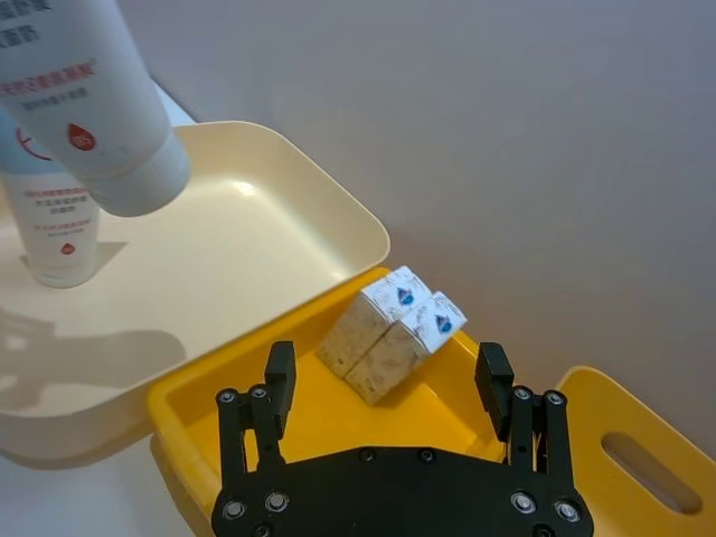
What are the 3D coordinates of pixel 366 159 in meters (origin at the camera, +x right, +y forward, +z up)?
(0.006, 0.445, 0.111)

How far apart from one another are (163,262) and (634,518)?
0.473m

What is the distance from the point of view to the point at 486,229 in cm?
38.2

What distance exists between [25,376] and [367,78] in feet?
1.211

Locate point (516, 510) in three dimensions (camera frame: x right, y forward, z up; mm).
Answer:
(38, 106, -59)

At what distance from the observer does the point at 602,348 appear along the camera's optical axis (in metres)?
0.348

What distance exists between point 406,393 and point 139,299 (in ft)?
0.829

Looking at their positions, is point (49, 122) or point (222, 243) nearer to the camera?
point (49, 122)

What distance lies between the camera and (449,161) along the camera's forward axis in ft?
1.268

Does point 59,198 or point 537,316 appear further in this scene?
point 537,316

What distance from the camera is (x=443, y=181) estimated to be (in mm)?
396

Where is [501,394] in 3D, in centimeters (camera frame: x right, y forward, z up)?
(4.8, 14.9, -4.3)

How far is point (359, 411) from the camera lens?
1.241 feet

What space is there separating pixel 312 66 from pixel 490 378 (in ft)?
1.312

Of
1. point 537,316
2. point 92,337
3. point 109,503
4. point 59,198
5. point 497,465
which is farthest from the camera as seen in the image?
point 537,316

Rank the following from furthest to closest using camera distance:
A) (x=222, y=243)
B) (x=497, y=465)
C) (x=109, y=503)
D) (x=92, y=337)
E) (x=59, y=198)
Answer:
(x=222, y=243) → (x=92, y=337) → (x=59, y=198) → (x=109, y=503) → (x=497, y=465)

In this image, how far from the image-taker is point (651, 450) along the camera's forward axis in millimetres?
341

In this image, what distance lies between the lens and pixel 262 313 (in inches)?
16.37

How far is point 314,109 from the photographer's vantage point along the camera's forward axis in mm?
469

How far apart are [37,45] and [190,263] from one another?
0.306m

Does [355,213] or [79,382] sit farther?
[355,213]

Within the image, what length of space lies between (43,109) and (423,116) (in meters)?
0.301

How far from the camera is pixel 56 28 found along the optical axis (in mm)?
136
